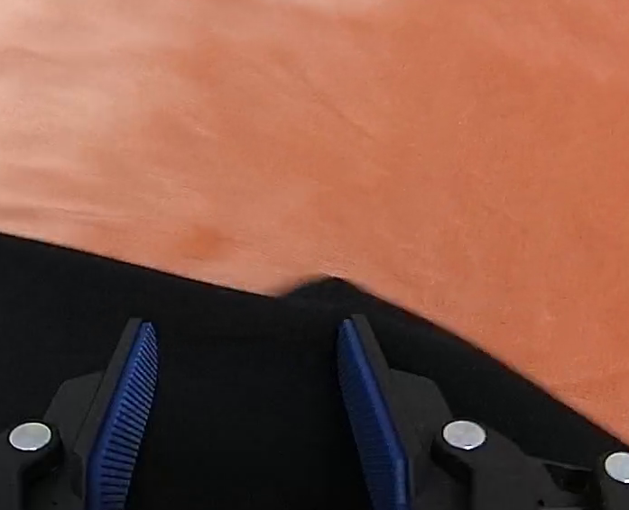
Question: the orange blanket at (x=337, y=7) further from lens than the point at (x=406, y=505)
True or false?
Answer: True

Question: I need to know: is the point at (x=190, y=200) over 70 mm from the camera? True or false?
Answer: True

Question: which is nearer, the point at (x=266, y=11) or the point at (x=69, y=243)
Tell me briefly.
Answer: Going with the point at (x=69, y=243).

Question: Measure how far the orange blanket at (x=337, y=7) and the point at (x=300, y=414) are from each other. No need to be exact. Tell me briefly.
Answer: Around 170 mm, point to point.

